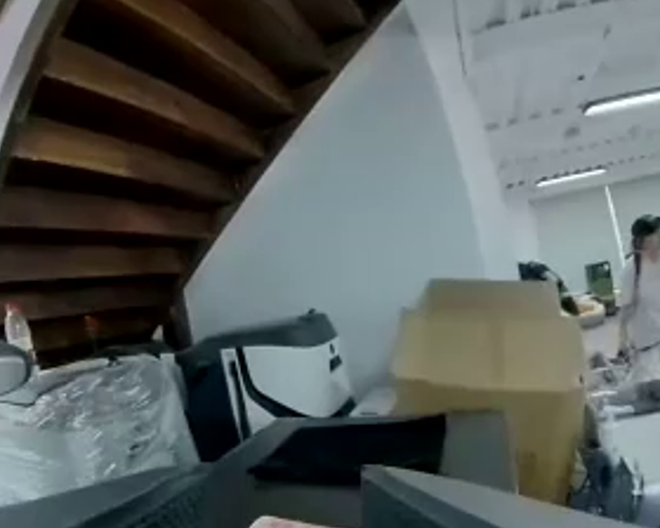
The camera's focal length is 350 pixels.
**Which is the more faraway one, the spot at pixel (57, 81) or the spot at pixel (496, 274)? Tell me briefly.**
The spot at pixel (496, 274) sits farther back.

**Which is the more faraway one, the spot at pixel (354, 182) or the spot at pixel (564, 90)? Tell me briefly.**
The spot at pixel (564, 90) sits farther back.

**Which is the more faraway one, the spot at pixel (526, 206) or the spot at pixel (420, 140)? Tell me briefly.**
The spot at pixel (526, 206) sits farther back.

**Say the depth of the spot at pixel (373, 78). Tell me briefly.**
1.67 m, roughly.

